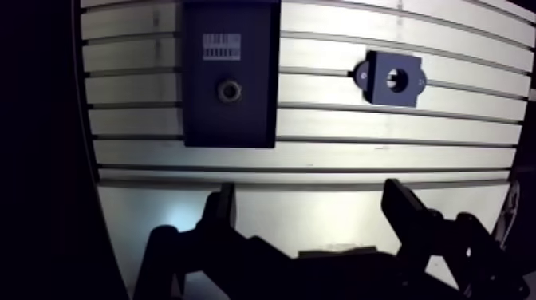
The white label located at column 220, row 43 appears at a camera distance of 15.3 inches.
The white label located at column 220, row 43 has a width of 1.9 inches.
